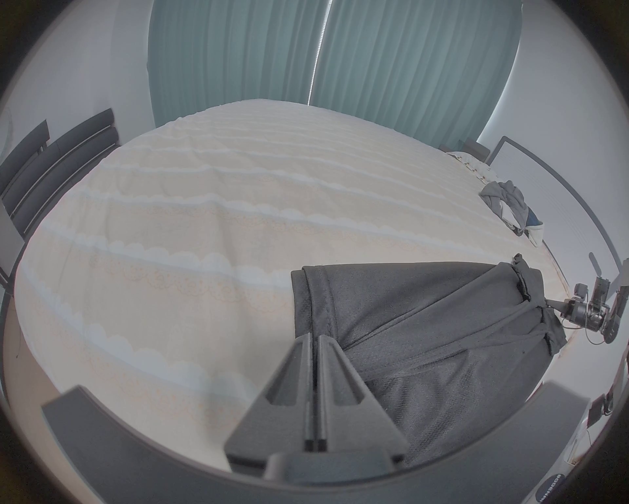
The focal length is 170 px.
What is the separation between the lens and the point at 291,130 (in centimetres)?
37.9

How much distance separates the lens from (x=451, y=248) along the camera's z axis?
7.99 inches

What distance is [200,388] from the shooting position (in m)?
0.07

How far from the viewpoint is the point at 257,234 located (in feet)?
0.48

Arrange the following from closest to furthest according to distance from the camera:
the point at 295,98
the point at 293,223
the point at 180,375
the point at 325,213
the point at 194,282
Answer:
1. the point at 180,375
2. the point at 194,282
3. the point at 293,223
4. the point at 325,213
5. the point at 295,98

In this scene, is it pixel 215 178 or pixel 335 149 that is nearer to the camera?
pixel 215 178

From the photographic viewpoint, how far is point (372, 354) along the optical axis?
0.10 meters

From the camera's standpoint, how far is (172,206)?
14.7 cm

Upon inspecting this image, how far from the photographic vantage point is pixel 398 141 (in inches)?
26.02

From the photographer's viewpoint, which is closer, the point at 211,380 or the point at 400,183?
the point at 211,380

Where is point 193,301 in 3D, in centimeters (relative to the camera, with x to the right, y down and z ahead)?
(-8.2, 3.4, 9.9)

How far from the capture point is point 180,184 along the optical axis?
17.3 cm

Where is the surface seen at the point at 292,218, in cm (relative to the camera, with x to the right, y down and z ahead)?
(-2.2, -3.4, 17.1)

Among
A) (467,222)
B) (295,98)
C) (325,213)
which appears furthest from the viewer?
(295,98)

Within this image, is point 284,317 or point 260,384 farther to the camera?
point 284,317

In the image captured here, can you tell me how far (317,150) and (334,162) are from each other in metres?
0.06

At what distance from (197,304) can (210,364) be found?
4.0 centimetres

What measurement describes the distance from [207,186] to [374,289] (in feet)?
0.69

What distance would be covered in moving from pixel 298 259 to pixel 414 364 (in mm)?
122

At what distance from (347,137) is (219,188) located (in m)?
0.42

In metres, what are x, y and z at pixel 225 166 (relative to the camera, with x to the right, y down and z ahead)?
(-0.127, -0.122, 0.212)

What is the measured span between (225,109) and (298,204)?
69.5 cm

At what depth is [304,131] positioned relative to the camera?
0.40 m
